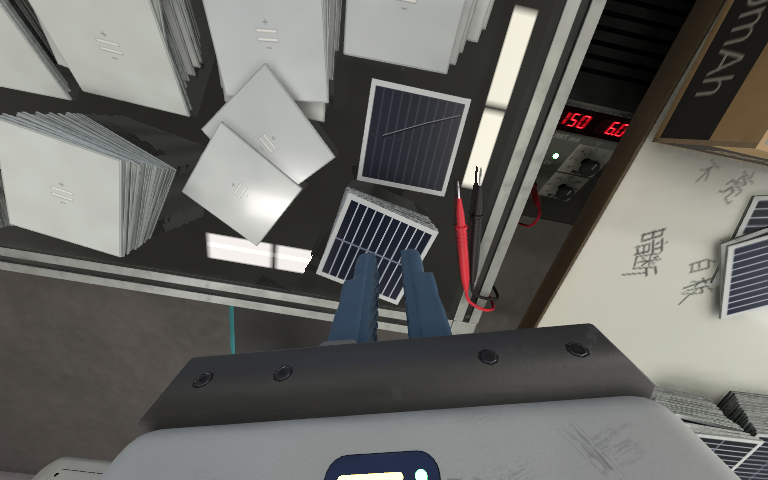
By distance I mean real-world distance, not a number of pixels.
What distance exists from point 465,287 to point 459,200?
0.092 meters

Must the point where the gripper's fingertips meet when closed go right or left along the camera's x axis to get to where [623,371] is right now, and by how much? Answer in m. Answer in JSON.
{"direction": "right", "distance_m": 0.047}

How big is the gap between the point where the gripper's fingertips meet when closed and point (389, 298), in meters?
0.096

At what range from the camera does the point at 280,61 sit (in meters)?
0.197

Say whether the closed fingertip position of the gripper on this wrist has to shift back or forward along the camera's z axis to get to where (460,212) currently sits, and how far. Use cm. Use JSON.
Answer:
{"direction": "forward", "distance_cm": 8.3}

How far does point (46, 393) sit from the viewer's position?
144.0 cm

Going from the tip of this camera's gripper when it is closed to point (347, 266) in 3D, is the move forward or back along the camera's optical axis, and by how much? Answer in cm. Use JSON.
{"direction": "forward", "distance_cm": 7.6}

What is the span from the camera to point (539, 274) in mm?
1132

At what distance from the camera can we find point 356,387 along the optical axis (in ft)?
0.204

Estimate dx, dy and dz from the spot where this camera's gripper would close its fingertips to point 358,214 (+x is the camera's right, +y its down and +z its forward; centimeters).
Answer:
(-2.4, -3.6, 5.8)

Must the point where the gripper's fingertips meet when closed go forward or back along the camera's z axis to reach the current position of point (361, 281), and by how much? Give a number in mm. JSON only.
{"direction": "back", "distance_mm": 34}

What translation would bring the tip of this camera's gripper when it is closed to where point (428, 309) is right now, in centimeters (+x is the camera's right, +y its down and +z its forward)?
(1.4, 1.1, -5.9)

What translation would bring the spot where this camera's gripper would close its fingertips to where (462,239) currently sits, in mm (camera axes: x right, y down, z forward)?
(70, -16, 92)

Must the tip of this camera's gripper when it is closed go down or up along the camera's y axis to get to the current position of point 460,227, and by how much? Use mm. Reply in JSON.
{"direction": "up", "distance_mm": 27}

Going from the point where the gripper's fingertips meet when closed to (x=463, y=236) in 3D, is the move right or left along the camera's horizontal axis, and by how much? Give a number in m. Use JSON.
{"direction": "right", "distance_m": 0.070}

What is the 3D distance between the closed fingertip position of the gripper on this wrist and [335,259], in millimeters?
86

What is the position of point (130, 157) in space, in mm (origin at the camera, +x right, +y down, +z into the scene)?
(-187, -61, 203)

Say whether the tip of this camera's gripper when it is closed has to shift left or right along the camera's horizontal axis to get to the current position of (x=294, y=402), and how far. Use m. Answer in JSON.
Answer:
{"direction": "left", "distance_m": 0.023}
